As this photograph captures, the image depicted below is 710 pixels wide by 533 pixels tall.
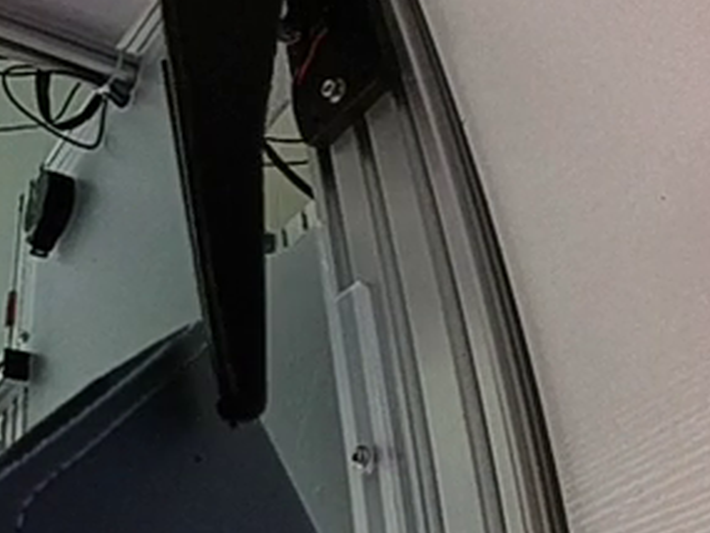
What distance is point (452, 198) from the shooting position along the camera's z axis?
0.382 meters

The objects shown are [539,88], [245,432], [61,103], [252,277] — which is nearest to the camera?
[252,277]

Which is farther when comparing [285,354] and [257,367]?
[285,354]

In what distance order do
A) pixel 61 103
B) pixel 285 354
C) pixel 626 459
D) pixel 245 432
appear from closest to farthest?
1. pixel 245 432
2. pixel 626 459
3. pixel 285 354
4. pixel 61 103

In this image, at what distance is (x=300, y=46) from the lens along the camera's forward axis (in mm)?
495

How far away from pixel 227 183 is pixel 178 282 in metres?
0.486

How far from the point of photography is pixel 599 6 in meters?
0.356

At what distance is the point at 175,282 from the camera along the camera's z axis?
1.883 feet

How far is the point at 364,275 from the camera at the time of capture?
0.411 metres

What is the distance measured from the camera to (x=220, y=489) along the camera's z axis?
4.26 inches

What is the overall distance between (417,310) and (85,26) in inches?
19.72

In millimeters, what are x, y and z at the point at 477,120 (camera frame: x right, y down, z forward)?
(58, -68, 398)

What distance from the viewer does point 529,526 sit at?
29.6 cm

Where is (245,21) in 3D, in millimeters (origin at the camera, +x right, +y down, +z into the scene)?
(-11, -27, 92)

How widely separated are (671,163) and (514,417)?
0.368ft

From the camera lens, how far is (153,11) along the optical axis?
28.53 inches

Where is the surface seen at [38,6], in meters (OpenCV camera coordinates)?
(-0.270, -0.239, 0.706)

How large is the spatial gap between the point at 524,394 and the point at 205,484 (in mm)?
239

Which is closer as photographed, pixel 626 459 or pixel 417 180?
pixel 626 459

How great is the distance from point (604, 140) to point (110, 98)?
21.39 inches

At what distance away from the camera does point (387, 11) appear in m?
0.458

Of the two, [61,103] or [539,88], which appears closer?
[539,88]

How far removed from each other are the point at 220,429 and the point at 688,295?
0.720ft
